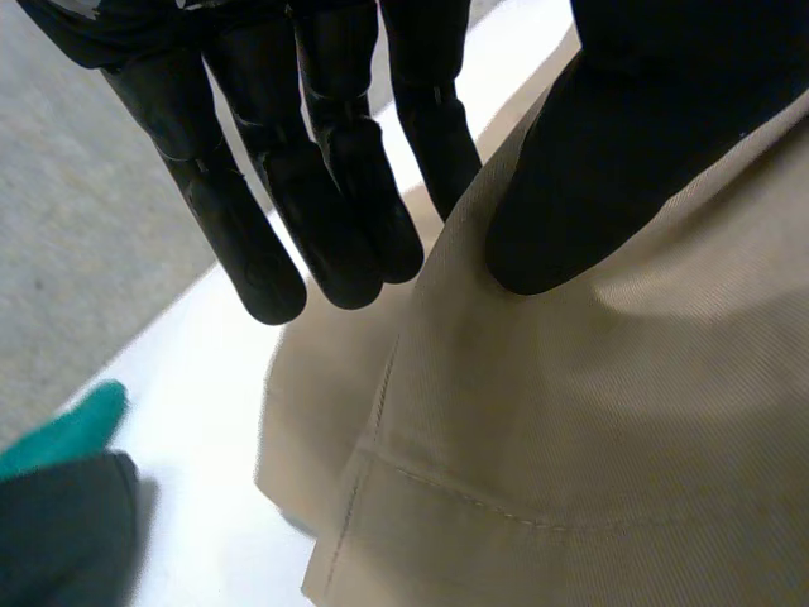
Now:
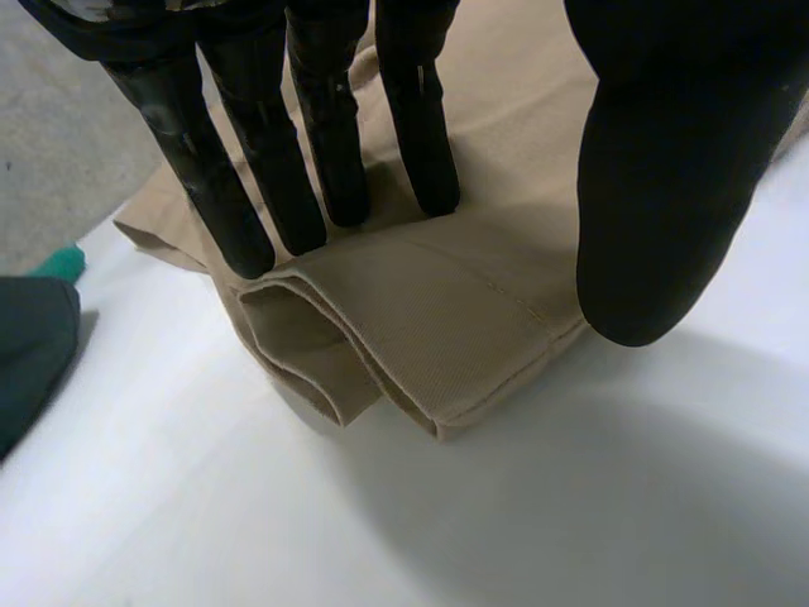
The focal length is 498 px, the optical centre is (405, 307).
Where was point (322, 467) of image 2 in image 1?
out of view
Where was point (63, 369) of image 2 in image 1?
[120, 586]
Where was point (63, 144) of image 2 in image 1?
[98, 257]
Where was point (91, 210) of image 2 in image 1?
[125, 325]
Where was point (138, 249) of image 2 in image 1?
hidden
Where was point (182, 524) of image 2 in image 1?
out of view
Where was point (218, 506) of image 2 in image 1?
out of view
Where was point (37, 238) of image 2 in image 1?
[65, 361]
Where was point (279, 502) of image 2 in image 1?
out of view
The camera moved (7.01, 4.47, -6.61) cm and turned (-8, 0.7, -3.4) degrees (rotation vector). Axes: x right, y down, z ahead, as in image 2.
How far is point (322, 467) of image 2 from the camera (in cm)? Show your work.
Same point in image 1: out of view, so can't triangulate
Depth ~ 14.5 cm
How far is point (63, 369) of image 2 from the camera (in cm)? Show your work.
Same point in image 1: (120, 586)
Lens distortion: small
Corrected for the turn = (120, 586) rotated by (8, -0.7, 3.4) degrees = (117, 486)
Parallax in y = 486 - 369 = 117 px
Pixels from centre = 486 - 307 = 179 px
Depth = (focal length * move down - pixels from centre * move ahead) / parallax = (498 * 4.47 - 179 * (-6.61)) / 117 = (2226.06 - (-1183.19)) / 117 = 3409.25 / 117 = 29.1 cm
